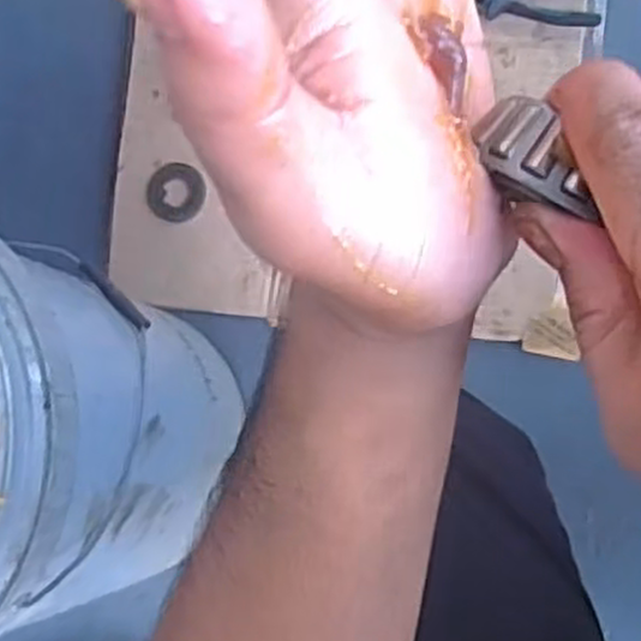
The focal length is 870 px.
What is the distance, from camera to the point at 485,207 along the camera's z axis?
191 millimetres

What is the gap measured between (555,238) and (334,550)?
0.106 meters

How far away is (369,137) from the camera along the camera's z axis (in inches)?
6.81

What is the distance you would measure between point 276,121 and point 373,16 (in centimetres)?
4.8

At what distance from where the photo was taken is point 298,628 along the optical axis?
24.6cm

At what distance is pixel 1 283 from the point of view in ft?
1.752

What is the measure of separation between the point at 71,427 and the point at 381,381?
13.71 inches

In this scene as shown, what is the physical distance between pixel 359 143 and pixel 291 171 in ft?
0.066

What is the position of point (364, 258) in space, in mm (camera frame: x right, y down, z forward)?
(9, -12, 170)

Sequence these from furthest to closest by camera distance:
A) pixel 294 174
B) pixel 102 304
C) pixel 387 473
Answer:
pixel 102 304 → pixel 387 473 → pixel 294 174

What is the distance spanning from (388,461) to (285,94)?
11.2 centimetres

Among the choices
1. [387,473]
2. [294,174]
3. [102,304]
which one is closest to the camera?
[294,174]

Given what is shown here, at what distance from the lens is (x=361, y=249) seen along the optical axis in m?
0.169

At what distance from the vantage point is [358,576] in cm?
24.4

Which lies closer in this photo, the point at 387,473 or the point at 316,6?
the point at 316,6

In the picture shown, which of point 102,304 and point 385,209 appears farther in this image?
point 102,304

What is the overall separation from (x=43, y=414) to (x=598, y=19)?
0.605m

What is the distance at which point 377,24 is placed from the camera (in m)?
0.184

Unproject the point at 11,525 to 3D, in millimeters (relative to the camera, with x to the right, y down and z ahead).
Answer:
(-167, 113, 497)

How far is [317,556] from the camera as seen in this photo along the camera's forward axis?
239mm

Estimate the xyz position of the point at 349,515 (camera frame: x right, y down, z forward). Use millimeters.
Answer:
(8, 53, 234)

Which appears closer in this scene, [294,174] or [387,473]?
[294,174]

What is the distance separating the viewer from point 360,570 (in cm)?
24.4
